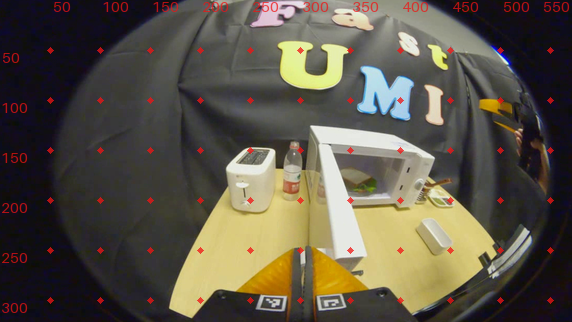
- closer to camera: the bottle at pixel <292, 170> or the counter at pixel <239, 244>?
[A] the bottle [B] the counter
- B
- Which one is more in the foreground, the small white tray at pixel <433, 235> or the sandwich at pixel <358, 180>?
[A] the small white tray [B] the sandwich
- A
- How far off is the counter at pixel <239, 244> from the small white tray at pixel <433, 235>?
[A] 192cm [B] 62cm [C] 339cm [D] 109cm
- B
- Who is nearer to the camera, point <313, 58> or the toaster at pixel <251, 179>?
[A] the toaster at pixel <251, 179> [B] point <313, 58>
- A
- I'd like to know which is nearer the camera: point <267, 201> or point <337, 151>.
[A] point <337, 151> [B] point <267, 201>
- A
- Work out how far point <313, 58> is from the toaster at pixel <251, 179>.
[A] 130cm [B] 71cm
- B
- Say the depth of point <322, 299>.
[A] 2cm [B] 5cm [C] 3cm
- B
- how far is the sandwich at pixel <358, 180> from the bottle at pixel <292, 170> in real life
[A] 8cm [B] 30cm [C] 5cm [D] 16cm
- B
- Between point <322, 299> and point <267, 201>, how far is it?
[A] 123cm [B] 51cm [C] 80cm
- B
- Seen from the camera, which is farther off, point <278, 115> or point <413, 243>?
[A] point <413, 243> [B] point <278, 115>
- B
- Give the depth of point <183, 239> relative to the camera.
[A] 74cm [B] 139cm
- A
